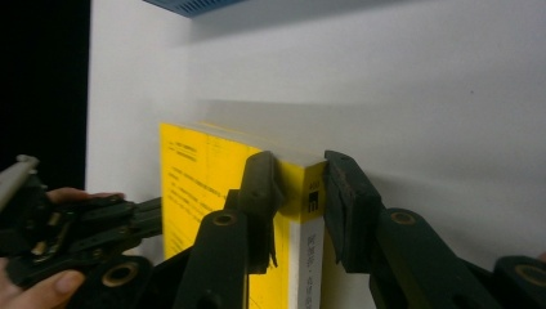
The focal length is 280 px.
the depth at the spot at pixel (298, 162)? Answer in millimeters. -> approx. 94 millimeters
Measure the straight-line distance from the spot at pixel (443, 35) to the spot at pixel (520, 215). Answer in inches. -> approx. 3 inches
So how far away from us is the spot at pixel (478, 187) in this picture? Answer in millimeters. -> approx. 96 millimeters
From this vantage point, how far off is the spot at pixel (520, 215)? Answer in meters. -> approx. 0.09 meters
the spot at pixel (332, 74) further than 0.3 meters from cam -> nope
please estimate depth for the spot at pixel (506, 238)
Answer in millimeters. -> approx. 91 millimeters
